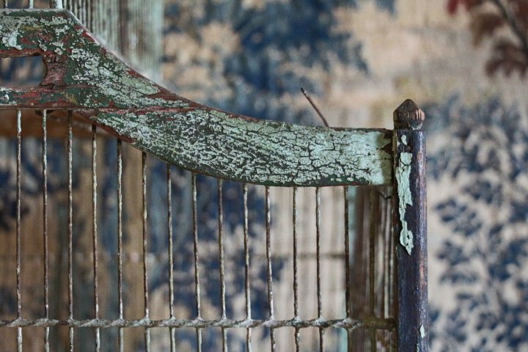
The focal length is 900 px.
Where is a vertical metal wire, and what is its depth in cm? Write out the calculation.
Location: (346, 260)
Edge pixels: (346, 187), (349, 348)
Span in the image = sqrt((349 - 346)^2 + (348 - 187)^2) = 161 px
True span: about 8.5 cm
Depth = focal length * true span / span in the image = 900 * 8.5 / 161 = 47.5 cm
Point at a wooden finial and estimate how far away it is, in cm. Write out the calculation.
Location: (408, 116)
Edge pixels: (394, 115), (424, 117)
Span in the image = sqrt((424 - 394)^2 + (117 - 115)^2) = 30 px
True span: about 1.6 cm
Depth = focal length * true span / span in the image = 900 * 1.6 / 30 = 48.0 cm
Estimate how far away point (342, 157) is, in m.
0.47
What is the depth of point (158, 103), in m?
0.47
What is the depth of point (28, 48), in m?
0.47
